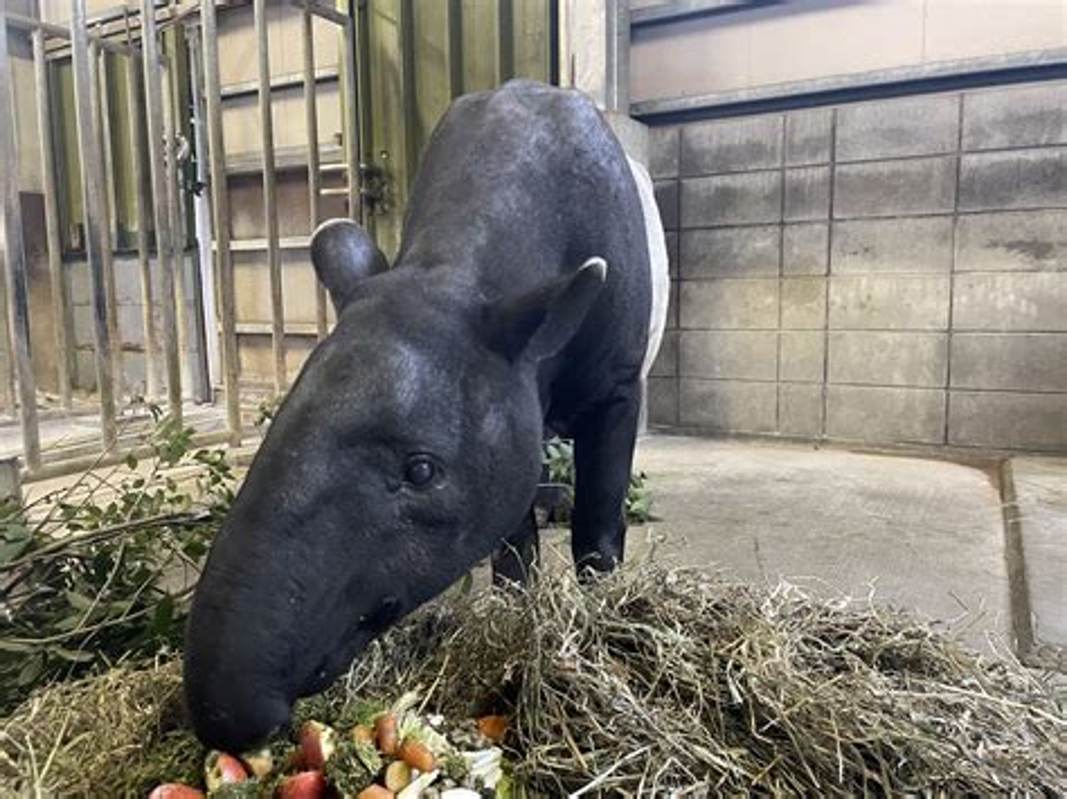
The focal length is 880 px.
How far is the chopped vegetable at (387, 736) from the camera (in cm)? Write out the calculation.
Edge pixels: (386, 712), (389, 756)
Actual size ≈ 4.9 cm
Size in the image = √((389 - 386)² + (756 - 712)²) = 44 px
Depth = focal length · actual size / size in the image = 880 · 4.9 / 44 = 98.0 cm
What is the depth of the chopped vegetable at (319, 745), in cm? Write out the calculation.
Edge pixels: (314, 720), (314, 769)
Actual size ≈ 5.5 cm
Size in the image = 769 - 720 = 49 px
Depth = focal length · actual size / size in the image = 880 · 5.5 / 49 = 98.8 cm
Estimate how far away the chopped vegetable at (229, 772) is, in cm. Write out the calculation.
Edge pixels: (204, 774), (247, 774)
Actual size ≈ 4.5 cm
Size in the image = 247 - 204 = 43 px
Depth = focal length · actual size / size in the image = 880 · 4.5 / 43 = 92.1 cm
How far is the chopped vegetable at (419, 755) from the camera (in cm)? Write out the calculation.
Edge pixels: (398, 755), (434, 755)
Actual size ≈ 3.9 cm
Size in the image = 434 - 398 = 36 px
Depth = focal length · actual size / size in the image = 880 · 3.9 / 36 = 95.3 cm
